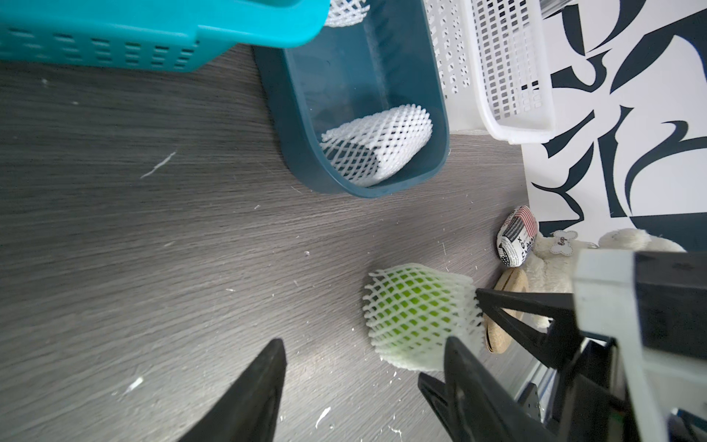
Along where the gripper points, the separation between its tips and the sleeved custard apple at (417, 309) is 90 mm.
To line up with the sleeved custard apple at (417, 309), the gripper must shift right.
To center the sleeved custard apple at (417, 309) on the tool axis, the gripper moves 49 mm to the right and 76 mm down.
